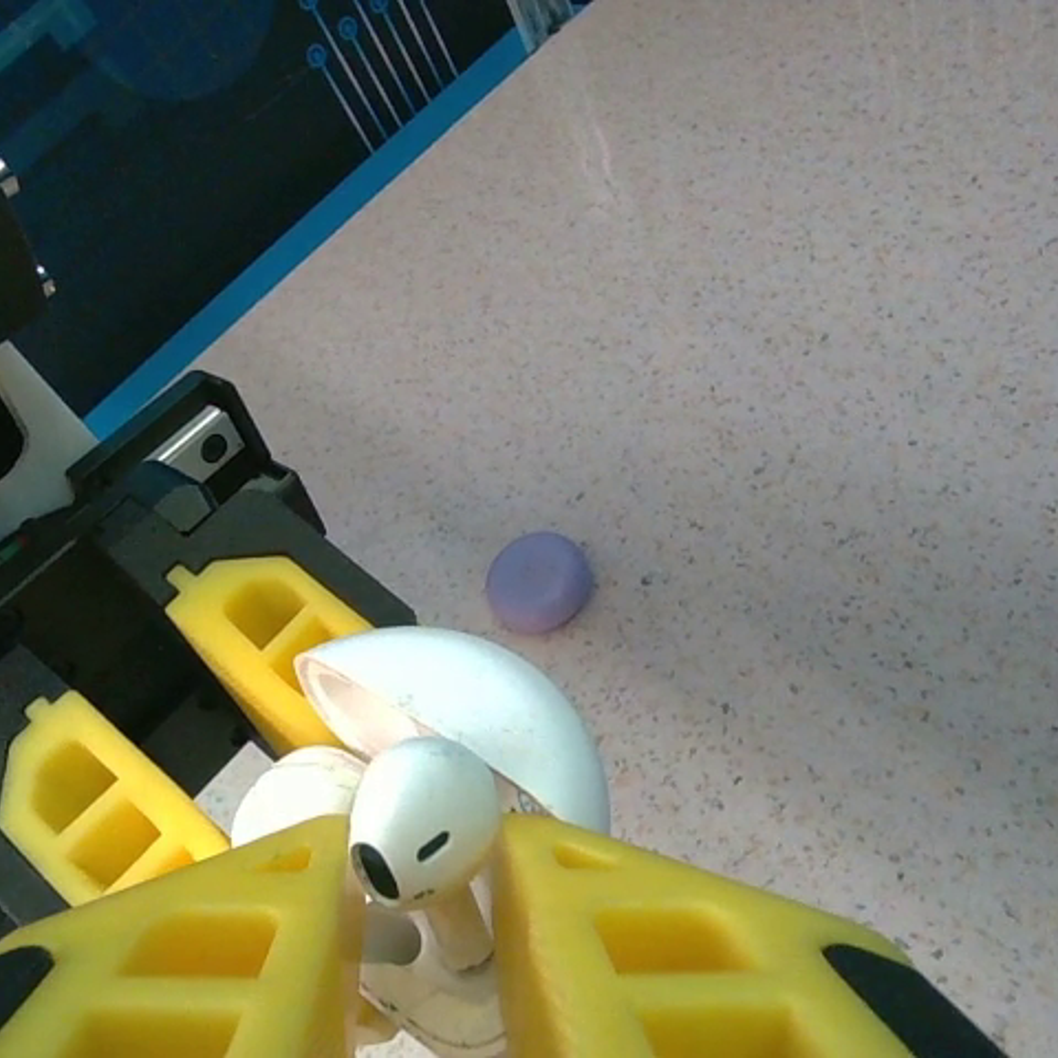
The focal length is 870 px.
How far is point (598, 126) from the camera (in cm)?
62.9
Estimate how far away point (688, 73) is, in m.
0.615
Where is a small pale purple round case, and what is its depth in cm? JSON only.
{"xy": [541, 583], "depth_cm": 39.2}
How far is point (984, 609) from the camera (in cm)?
31.5
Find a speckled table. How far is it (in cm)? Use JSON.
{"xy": [856, 400], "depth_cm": 39.3}
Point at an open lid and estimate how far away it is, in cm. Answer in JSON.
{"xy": [479, 686], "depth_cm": 9.7}
